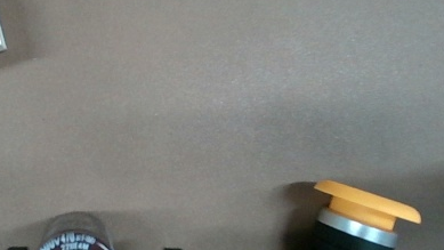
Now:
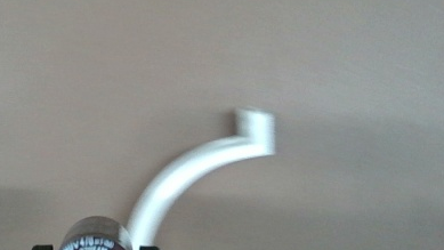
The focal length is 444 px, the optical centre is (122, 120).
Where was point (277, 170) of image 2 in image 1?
[54, 81]
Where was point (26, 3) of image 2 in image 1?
out of view
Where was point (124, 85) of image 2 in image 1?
out of view
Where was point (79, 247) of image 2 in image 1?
moved
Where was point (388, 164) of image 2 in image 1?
[220, 47]
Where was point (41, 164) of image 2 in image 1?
out of view
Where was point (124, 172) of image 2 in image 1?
out of view
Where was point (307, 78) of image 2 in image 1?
out of view
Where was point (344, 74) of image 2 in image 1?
out of view
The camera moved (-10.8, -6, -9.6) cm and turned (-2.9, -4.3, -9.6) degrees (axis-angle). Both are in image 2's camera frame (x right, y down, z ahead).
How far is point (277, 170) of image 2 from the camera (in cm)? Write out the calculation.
Match in image 1: (54, 81)
Lens distortion: small
Corrected for the turn = (54, 81) rotated by (2.9, 4.3, 9.6) degrees = (97, 51)
Parallax in x = 97 - 277 = -180 px
Pixels from centre = 97 - 122 = -25 px
Depth = (focal length × move right - pixels from centre × move ahead) / parallax = (444 × (-10.8) - (-25) × (-9.6)) / (-180) = (-4795.2 - 240) / (-180) = -5035.2 / (-180) = 28.0 cm
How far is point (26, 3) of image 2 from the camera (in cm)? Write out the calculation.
Match in image 1: out of view, so can't triangulate
Depth ≈ 27.5 cm
